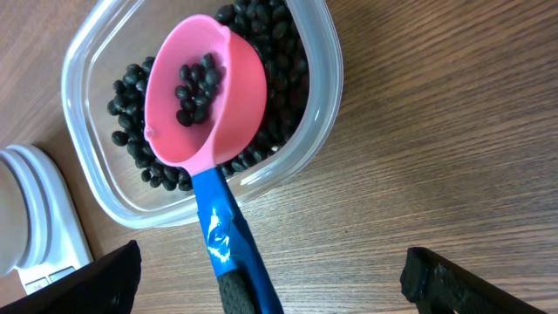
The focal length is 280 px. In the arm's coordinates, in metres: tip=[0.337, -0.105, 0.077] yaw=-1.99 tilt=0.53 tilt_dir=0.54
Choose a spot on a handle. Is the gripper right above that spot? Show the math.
Handle: pixel (237, 262)
Spot straight below the gripper: (339, 195)
Error right in the picture ≈ -0.015 m
Error up in the picture ≈ -0.003 m
Picture right, in the arm's axes = (cos(yaw), sin(yaw)) = (cos(-1.99), sin(-1.99)) = (-0.407, -0.913)
Picture up, in the arm's axes = (-sin(yaw), cos(yaw)) = (0.913, -0.407)
Move = error right × picture right + error up × picture up = -0.015 × (-0.407, -0.913) + (-0.003) × (0.913, -0.407) = (0.003, 0.015) m
Target = tip + move = (0.337, -0.105) + (0.003, 0.015) = (0.340, -0.090) m
Distance to move = √(0.003² + 0.015²) = 0.015 m
Lined up (within 0.02 m)? 0.015 < 0.02, so yes
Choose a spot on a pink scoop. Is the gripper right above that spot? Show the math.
Pink scoop: pixel (237, 105)
Spot straight below the gripper: (339, 195)
Error right in the picture ≈ -0.030 m
Error up in the picture ≈ 0.052 m
Picture right, in the arm's axes = (cos(yaw), sin(yaw)) = (cos(-1.99), sin(-1.99)) = (-0.407, -0.913)
Picture up, in the arm's axes = (-sin(yaw), cos(yaw)) = (0.913, -0.407)
Move = error right × picture right + error up × picture up = -0.030 × (-0.407, -0.913) + 0.052 × (0.913, -0.407) = (0.060, 0.006) m
Target = tip + move = (0.337, -0.105) + (0.060, 0.006) = (0.397, -0.099) m
Distance to move = √(0.060² + 0.006²) = 0.060 m
Lined up (within 0.02 m)? 0.060 ≥ 0.02, so no
